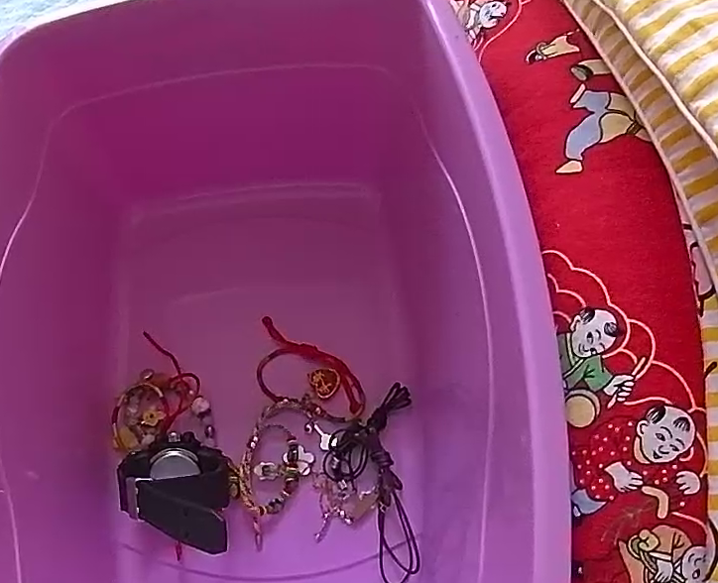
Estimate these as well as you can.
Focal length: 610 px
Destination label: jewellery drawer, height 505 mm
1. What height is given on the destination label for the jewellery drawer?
505 mm
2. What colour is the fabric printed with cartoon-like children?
Red
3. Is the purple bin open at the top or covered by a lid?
The purple bin is open at the top.
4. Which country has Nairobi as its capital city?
Nairobi is the capital city of Kenya.
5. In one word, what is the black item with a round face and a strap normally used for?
Timekeeping
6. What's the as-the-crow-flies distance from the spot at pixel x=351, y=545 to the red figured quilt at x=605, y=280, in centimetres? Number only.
23.3
